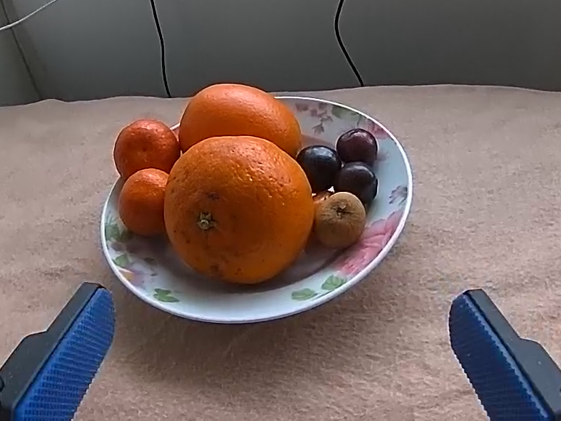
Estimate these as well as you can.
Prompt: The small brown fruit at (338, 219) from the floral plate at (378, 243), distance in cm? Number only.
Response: 2.2

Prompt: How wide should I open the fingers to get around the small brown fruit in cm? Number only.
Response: 2.6

